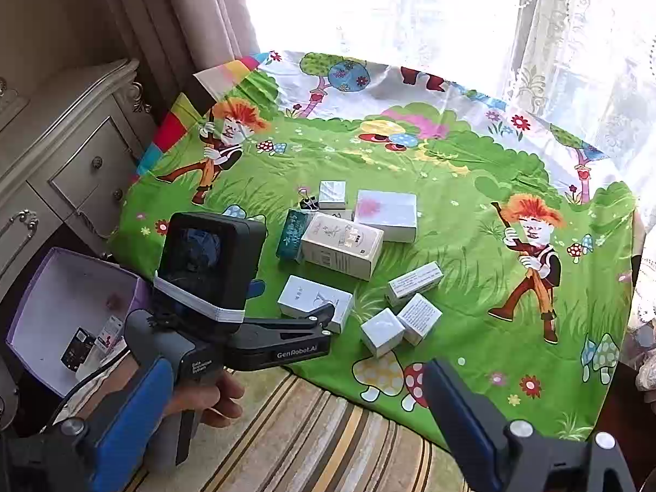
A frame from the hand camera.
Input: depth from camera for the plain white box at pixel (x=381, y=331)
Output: I'd say 360 mm.
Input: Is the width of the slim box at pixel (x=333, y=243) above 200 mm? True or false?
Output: false
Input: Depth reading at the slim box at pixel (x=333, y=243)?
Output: Its depth is about 424 mm.
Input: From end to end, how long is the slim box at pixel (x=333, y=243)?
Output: Looks like 100 mm.
